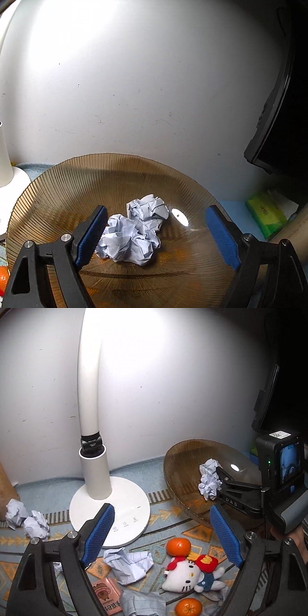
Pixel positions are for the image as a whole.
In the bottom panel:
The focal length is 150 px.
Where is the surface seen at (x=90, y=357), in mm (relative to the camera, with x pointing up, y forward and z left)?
(120, 123, 75)

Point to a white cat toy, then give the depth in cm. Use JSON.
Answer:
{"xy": [187, 574], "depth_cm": 15.2}

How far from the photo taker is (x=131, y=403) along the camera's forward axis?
259mm

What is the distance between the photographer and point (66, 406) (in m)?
0.211

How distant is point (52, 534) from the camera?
0.644 feet

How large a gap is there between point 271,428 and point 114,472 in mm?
422

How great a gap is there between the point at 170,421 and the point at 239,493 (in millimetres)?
210

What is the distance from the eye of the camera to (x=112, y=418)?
0.262 metres

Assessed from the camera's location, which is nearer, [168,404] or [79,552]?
[79,552]

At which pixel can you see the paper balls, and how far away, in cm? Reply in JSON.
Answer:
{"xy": [208, 480], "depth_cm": 31.1}

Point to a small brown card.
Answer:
(106,596)

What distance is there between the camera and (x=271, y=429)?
0.290 metres

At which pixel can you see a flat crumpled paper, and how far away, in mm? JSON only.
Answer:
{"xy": [129, 563], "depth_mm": 173}

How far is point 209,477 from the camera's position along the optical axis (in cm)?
31.3

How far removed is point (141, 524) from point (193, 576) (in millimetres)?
124

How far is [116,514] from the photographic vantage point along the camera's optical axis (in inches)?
9.53

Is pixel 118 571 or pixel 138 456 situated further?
pixel 138 456

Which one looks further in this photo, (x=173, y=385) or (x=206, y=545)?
(x=173, y=385)

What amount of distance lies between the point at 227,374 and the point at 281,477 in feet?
0.956

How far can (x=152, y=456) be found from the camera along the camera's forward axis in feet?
1.173

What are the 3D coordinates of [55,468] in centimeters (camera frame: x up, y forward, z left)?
(-1.3, 27.0, 21.9)

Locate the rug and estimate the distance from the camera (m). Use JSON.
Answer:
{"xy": [44, 487], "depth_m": 0.269}
